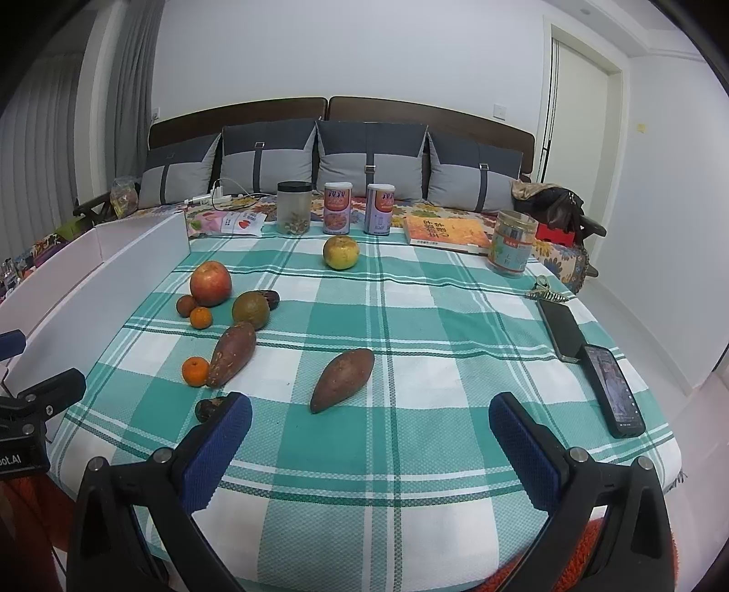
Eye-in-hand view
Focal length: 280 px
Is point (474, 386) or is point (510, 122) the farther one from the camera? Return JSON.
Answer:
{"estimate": "point (510, 122)"}
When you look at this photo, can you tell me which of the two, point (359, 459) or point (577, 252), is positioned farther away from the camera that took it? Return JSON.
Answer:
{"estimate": "point (577, 252)"}
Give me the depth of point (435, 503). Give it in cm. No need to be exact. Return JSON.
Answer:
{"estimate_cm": 18}
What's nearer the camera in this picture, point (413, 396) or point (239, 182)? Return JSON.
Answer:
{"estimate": "point (413, 396)"}
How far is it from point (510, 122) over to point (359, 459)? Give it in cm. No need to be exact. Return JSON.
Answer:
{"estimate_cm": 197}
